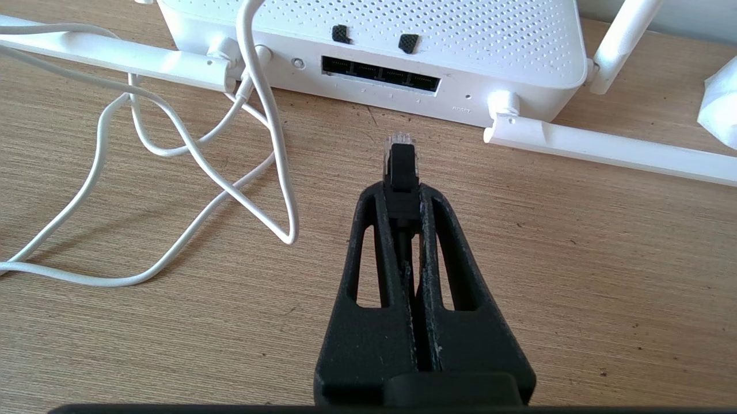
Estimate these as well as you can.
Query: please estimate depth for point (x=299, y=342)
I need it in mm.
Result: roughly 138 mm
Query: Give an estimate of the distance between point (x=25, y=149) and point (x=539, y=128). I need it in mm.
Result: roughly 226 mm
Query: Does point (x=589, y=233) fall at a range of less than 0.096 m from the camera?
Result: no
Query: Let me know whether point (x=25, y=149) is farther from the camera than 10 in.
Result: no
